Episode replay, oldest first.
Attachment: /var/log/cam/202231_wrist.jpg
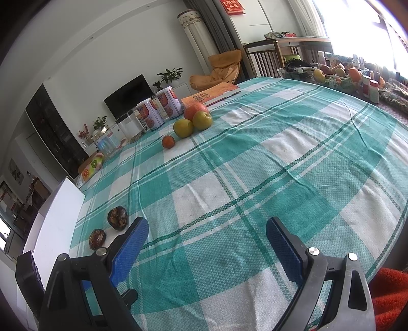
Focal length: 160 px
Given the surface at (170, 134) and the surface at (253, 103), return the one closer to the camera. The surface at (253, 103), it seems.
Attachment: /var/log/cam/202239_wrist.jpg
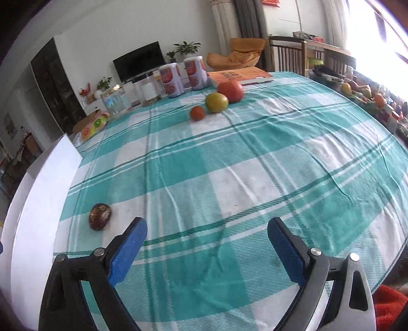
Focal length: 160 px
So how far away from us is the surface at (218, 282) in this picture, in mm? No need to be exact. Its depth is about 124 mm.
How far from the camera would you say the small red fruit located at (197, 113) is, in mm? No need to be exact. It's roughly 316 mm from the lens.
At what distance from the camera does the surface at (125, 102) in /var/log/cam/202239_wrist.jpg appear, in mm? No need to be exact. 458 mm or so.
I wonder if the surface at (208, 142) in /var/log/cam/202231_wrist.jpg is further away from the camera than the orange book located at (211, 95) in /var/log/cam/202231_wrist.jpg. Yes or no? No.
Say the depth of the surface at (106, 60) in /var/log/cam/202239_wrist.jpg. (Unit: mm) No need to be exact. The camera is 1780 mm from the surface at (106, 60) in /var/log/cam/202239_wrist.jpg.
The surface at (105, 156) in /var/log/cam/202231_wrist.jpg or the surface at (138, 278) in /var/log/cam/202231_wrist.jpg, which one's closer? That's the surface at (138, 278) in /var/log/cam/202231_wrist.jpg.
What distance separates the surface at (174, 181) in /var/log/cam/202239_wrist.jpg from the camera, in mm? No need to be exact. The depth is 223 mm.
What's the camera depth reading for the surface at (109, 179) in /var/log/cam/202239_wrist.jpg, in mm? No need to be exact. Approximately 264 mm.
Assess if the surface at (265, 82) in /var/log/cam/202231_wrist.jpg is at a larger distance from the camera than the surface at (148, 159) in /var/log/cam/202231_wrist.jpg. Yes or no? Yes.
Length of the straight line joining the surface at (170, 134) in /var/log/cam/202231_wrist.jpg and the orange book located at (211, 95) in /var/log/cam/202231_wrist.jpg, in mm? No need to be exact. My estimate is 217 mm.
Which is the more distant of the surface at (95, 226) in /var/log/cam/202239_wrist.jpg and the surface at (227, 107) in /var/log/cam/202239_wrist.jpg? The surface at (227, 107) in /var/log/cam/202239_wrist.jpg is farther.
